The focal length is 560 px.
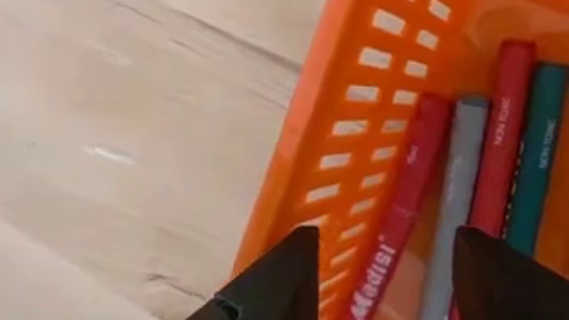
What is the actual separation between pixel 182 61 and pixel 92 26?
0.034 metres

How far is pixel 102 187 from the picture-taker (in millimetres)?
187

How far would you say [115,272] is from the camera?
0.189m

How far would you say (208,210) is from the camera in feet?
0.563

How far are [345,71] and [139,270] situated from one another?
0.116m

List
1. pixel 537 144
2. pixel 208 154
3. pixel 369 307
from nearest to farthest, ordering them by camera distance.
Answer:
pixel 537 144 → pixel 369 307 → pixel 208 154

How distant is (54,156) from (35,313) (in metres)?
0.057

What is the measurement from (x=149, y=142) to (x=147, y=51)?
1.10 inches

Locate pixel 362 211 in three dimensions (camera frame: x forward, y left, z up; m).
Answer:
(0.135, -0.019, -0.013)

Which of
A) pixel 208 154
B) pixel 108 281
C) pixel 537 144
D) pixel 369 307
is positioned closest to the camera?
pixel 537 144

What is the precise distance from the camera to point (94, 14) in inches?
7.08

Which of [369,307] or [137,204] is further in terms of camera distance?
[137,204]

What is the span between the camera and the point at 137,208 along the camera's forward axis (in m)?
0.182

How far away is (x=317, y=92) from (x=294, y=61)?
0.064m

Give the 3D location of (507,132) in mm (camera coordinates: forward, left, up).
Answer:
(127, -52, 6)

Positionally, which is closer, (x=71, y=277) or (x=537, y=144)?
(x=537, y=144)

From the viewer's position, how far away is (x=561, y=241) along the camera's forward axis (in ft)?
0.428

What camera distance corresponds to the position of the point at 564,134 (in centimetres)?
12.7

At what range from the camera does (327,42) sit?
91mm

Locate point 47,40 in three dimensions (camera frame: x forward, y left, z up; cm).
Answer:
(18.8, 7.6, 3.9)

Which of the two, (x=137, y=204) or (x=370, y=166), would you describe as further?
(x=137, y=204)

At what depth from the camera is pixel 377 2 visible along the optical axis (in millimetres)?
96

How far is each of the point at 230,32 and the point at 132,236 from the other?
7.3 centimetres
